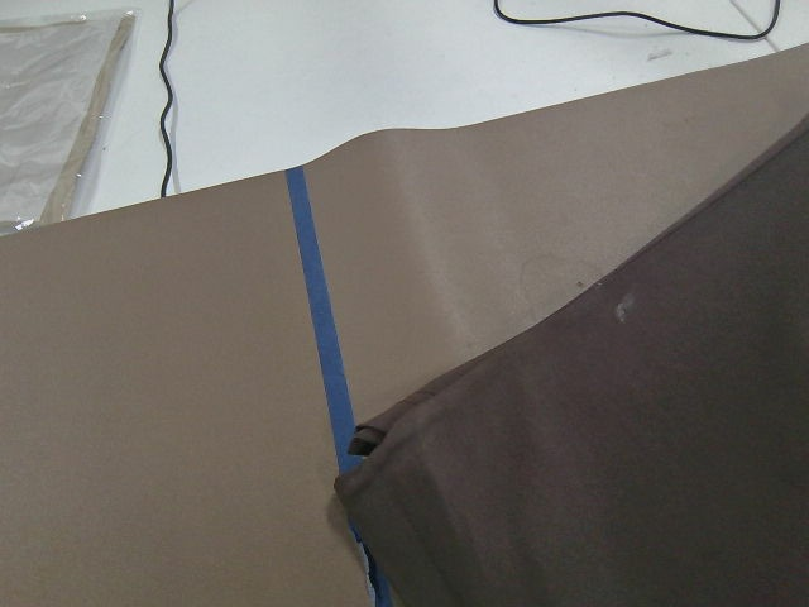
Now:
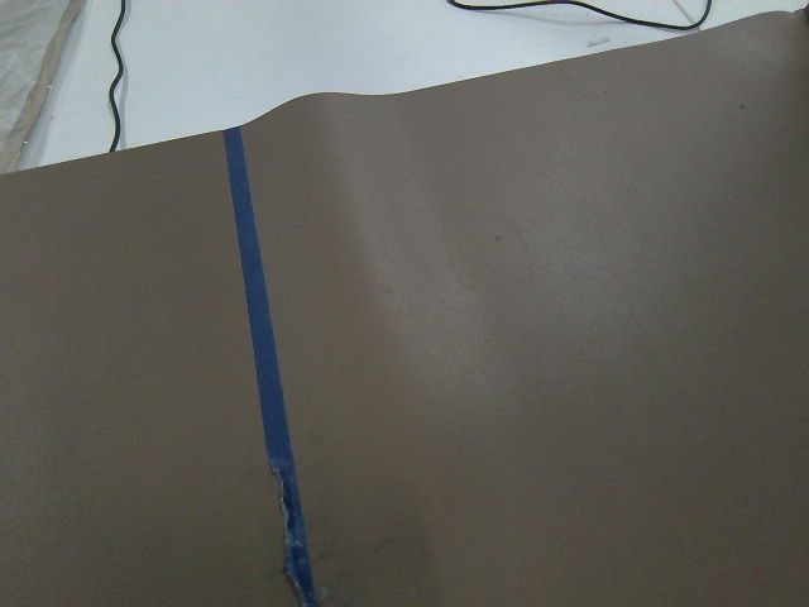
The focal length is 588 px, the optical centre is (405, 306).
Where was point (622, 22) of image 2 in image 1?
[683, 32]
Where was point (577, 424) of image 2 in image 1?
[680, 494]
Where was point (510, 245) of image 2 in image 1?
[593, 292]
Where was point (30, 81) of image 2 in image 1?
[82, 112]
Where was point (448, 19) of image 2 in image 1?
[499, 35]
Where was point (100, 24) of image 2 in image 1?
[148, 50]
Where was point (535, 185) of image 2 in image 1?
[616, 224]
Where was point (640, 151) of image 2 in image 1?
[728, 184]
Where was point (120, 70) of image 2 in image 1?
[170, 98]
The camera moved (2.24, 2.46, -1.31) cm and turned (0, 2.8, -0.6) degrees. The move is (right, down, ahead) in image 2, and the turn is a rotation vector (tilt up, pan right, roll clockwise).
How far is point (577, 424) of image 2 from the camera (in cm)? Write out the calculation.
Same point in image 1: (680, 494)
Lens distortion: small
Without the rotation = (680, 494) rotated by (0, -2.8, 0.6) degrees = (644, 493)
Parallax in y = 493 - 424 = 69 px
Pixels from centre = 493 - 306 = 187 px
Depth = (focal length * move down - pixels from centre * move ahead) / parallax = (588 * 2.46 - 187 * (-1.31)) / 69 = (1446.48 - (-244.97)) / 69 = 1691.45 / 69 = 24.5 cm
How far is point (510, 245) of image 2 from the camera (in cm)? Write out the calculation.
Same point in image 1: (593, 292)
Lens distortion: small
Without the rotation = (593, 292) rotated by (0, -2.8, 0.6) degrees = (562, 294)
Parallax in x = 562 - 510 = 52 px
Pixels from centre = 562 - 405 = 157 px
Depth = (focal length * move right - pixels from centre * move ahead) / parallax = (588 * 2.24 - 157 * (-1.31)) / 52 = (1317.12 - (-205.67)) / 52 = 1522.79 / 52 = 29.3 cm
